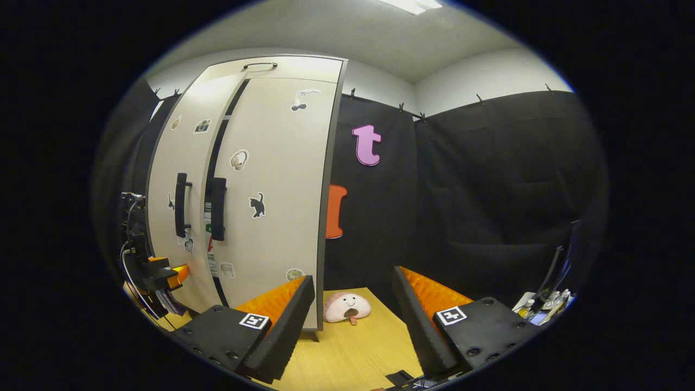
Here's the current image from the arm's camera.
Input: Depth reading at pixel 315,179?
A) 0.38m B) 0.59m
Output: A)
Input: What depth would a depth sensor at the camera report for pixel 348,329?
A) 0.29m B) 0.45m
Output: B)
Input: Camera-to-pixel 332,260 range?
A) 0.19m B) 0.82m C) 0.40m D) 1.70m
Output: B)
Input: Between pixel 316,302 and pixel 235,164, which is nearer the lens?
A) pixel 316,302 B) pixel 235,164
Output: B)
